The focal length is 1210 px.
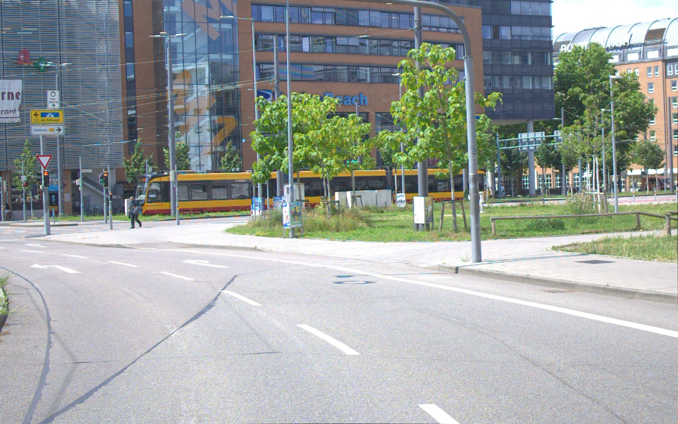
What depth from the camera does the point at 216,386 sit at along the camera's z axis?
10152 millimetres

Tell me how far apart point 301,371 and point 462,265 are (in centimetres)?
1461

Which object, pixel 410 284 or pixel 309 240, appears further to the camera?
pixel 309 240

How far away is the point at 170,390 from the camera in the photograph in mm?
9873

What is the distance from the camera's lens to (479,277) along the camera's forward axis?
23.8 metres

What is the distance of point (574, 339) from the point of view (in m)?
13.0

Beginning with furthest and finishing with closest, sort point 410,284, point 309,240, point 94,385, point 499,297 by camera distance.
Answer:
point 309,240, point 410,284, point 499,297, point 94,385

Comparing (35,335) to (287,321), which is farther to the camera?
(287,321)

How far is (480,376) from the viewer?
1054 cm

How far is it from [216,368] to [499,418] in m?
3.63

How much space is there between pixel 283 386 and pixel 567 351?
3.42m

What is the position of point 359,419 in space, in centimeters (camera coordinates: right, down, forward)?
(16, 147, 844)

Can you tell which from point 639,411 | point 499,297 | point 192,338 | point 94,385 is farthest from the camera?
point 499,297

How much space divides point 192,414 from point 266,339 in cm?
475

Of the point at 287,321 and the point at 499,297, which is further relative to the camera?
the point at 499,297

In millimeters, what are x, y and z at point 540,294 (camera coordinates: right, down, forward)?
(3291, 1384, 19532)

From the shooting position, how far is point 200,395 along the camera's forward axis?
31.5ft

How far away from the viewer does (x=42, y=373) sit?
10.9 metres

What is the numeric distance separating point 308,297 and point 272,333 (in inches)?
210

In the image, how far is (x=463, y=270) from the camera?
2456 centimetres

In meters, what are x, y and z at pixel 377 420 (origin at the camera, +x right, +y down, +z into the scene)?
(0.28, 1.47, 8.38)

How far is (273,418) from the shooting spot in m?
8.60

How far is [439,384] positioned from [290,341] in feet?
11.0
